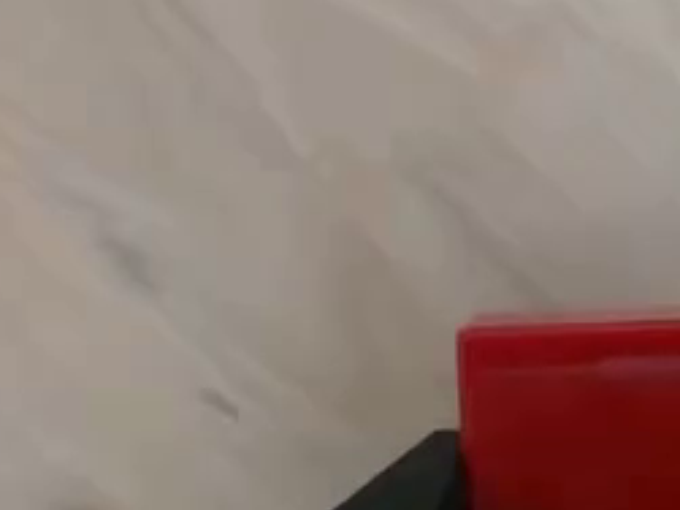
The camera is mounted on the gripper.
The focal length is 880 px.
Depth estimate for the surface at (358, 356), please.
Around 14.1 centimetres

For this image, determine the depth of the surface at (461, 486).
Around 9.0 centimetres

Does the gap between the lens and the surface at (112, 93) exceed 9 centimetres? Yes or no?
Yes

I want to know how far the surface at (497, 164) is from the camera.
Around 13.6 centimetres

Along the viewing direction, how far away is the surface at (610, 196)?
Around 13.0 centimetres

What's the z-distance of the surface at (340, 36) from the camera?
Around 14.4 centimetres

Kindly provide the distance between the surface at (340, 36) and the surface at (228, 343).
Around 5.2 centimetres

